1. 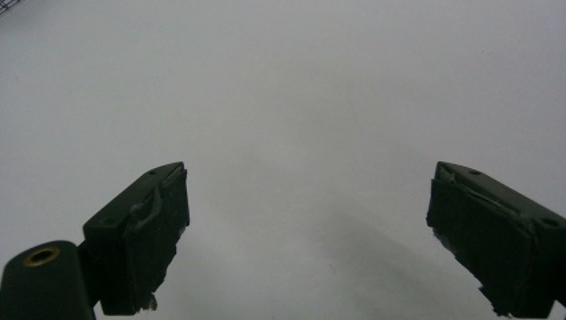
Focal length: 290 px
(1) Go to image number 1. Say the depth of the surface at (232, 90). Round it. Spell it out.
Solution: twenty centimetres
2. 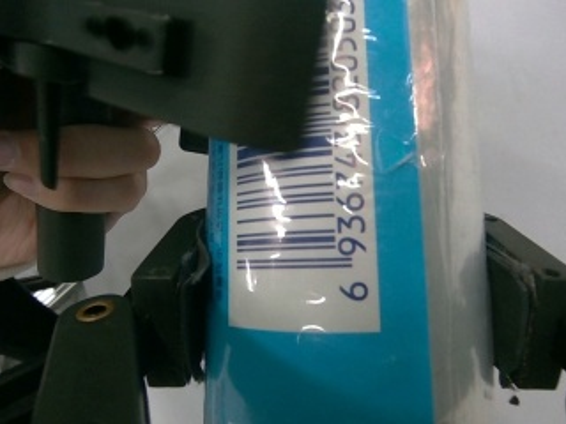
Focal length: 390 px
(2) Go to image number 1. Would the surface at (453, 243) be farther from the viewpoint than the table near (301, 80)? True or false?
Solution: false
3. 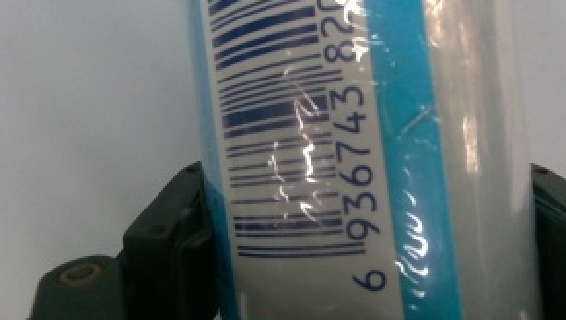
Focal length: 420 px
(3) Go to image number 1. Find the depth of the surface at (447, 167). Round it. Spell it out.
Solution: nine centimetres
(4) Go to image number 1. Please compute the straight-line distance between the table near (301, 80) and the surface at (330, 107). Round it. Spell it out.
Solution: three centimetres
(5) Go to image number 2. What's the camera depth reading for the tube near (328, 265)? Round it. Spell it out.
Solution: six centimetres
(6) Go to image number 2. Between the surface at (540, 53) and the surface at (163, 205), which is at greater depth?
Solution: the surface at (163, 205)
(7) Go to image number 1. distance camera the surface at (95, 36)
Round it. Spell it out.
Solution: twenty-six centimetres
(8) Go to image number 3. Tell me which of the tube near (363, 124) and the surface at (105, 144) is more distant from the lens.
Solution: the surface at (105, 144)
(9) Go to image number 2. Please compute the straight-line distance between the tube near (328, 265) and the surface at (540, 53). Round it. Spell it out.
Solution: twenty-two centimetres
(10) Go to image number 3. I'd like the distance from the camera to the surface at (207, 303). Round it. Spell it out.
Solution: eight centimetres
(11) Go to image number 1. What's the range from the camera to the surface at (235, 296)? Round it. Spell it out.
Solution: fourteen centimetres
